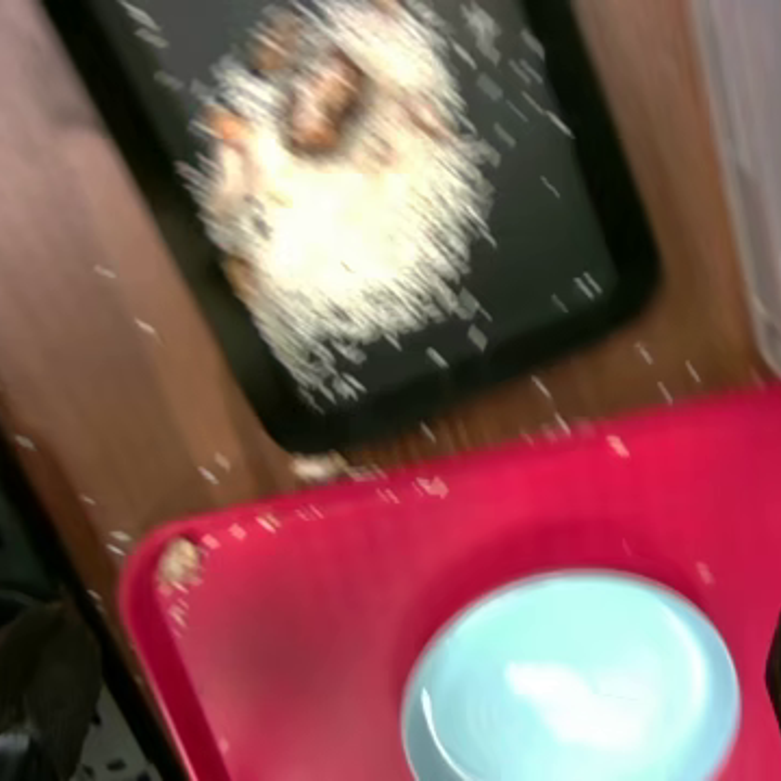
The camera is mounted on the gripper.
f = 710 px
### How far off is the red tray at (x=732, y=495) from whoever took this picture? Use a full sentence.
The depth of the red tray is 36.9cm.

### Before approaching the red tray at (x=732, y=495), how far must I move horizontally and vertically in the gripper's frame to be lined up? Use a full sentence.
It's 15.8cm right and 13.9cm down in the gripper's frame.

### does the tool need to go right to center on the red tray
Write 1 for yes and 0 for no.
1

